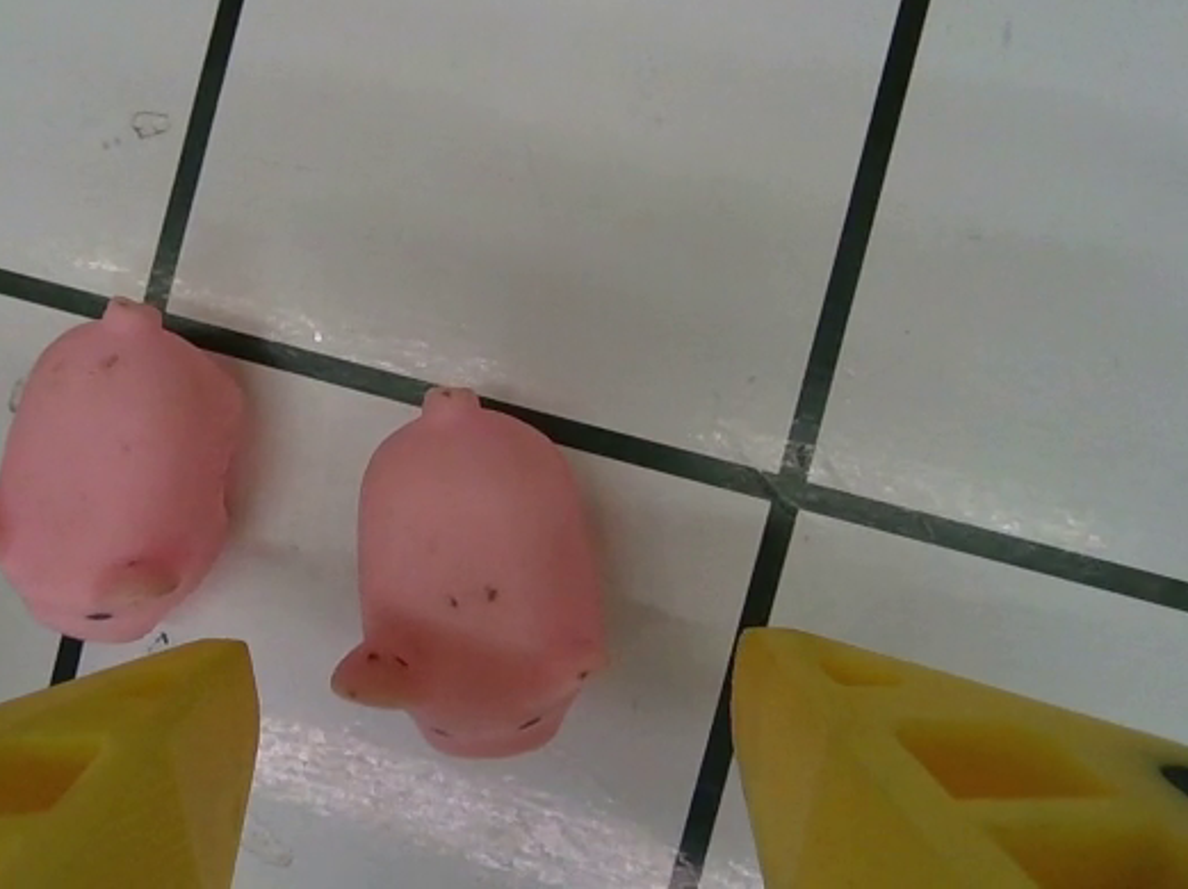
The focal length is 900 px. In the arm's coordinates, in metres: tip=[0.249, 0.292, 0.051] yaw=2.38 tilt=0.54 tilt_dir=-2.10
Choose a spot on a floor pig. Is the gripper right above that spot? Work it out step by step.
Floor pig: at (473, 568)
Going straight down, the gripper lands at: (508, 643)
Error right in the picture ≈ -0.004 m
Error up in the picture ≈ 0.009 m
Picture right, in the arm's axes = (cos(yaw), sin(yaw)) = (cos(2.38), sin(2.38)) = (-0.724, 0.690)
Picture up, in the arm's axes = (-sin(yaw), cos(yaw)) = (-0.690, -0.724)
Move = error right × picture right + error up × picture up = -0.004 × (-0.724, 0.690) + 0.009 × (-0.690, -0.724) = (-0.003, -0.009) m
Target = tip + move = (0.249, 0.292) + (-0.003, -0.009) = (0.246, 0.283) m
Distance to move = √((-0.003)² + (-0.009)²) = 0.009 m
Lined up (within 0.02 m)? 0.009 < 0.02, so yes
